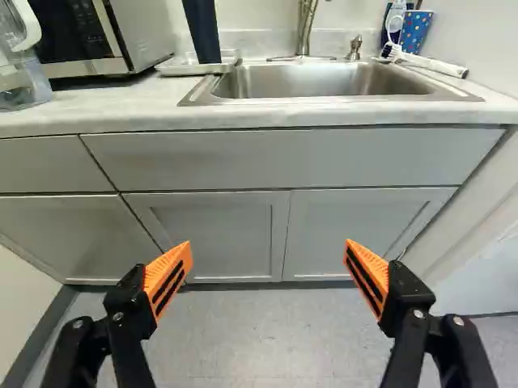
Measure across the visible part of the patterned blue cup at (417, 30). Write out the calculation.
True size ≈ 9.0 cm
Opposite edges: (402, 26), (428, 33)
Size in pixels = √((428 - 402)² + (33 - 26)²) = 27 px
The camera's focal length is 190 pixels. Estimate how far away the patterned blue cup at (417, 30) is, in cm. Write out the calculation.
Distance from the camera = focal length · true size / size in pixels = 190 · 9.0 / 27 = 63.3 cm
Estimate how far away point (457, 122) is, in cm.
37.5
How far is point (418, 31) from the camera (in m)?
0.63
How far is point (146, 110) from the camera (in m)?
0.38
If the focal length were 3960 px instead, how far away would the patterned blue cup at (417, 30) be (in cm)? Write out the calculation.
Distance from the camera = focal length · true size / size in pixels = 3960 · 9.0 / 27 = 1320.0 cm
